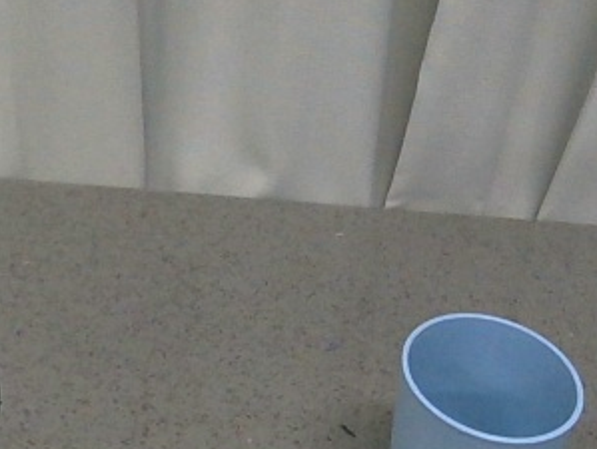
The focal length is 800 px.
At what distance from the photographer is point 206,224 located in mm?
624

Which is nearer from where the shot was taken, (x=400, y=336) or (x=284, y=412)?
(x=284, y=412)

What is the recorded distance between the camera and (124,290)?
1.784 ft

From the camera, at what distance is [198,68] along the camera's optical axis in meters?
0.610

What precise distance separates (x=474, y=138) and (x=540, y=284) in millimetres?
125

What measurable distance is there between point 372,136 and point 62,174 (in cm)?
25.5

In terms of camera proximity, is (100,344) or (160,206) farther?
(160,206)

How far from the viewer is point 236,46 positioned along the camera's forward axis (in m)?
0.597

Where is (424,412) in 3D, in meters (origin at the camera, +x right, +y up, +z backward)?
(0.052, -0.078, -0.335)

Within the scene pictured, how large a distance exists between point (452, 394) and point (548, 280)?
0.743ft

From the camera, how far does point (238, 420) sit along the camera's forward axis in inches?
17.94

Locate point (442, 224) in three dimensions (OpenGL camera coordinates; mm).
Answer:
(116, 0, -656)

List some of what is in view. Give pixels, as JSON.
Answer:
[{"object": "blue cup", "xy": [486, 432]}]

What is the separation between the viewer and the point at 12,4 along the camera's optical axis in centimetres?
56.9

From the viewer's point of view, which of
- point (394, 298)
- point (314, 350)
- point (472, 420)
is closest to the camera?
point (472, 420)

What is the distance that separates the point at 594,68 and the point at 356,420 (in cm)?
33.8

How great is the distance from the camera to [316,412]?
46.6 cm

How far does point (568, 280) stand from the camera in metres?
0.605
